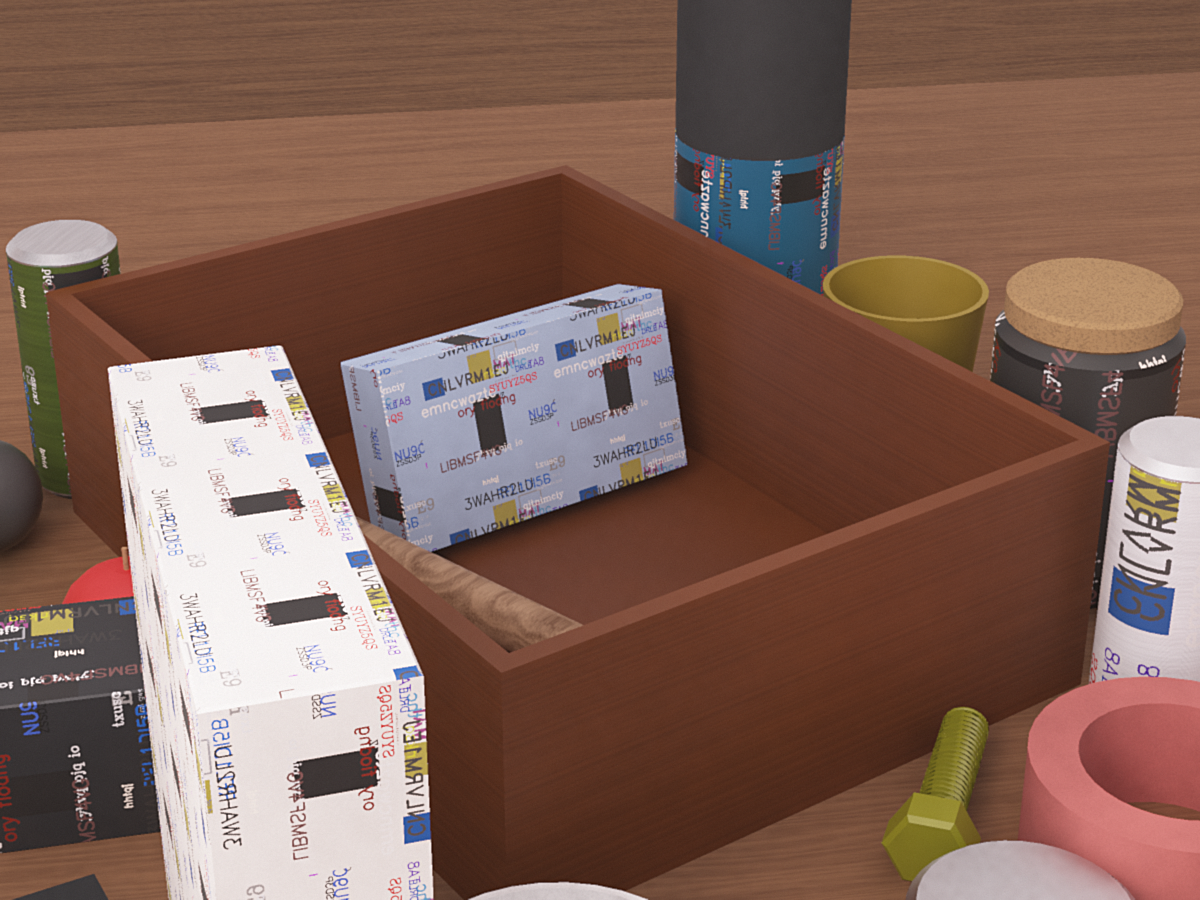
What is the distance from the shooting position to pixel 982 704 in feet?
3.076

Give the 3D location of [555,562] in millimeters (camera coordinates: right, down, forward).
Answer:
(-21, 54, 1062)

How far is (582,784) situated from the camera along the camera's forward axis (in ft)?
2.664

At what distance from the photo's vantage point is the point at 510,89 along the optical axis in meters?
3.927

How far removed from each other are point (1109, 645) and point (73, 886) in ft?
1.397

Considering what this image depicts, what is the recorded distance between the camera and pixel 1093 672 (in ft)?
3.077

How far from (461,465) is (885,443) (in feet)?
0.657

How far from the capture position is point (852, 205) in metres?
1.482

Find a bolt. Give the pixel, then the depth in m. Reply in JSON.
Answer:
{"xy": [940, 798], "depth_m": 0.849}

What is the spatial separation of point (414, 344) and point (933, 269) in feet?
0.857

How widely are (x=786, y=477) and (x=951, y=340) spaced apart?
111 millimetres

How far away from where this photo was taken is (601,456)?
1.098m

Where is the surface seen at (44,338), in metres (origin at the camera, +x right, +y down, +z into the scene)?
(-0.270, -0.054, 1.078)

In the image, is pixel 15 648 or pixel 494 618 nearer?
pixel 15 648

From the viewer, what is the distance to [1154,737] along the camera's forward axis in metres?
0.884

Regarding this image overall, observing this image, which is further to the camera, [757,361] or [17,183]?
[17,183]

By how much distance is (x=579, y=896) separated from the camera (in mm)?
781

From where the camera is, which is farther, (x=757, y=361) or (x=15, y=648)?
(x=757, y=361)
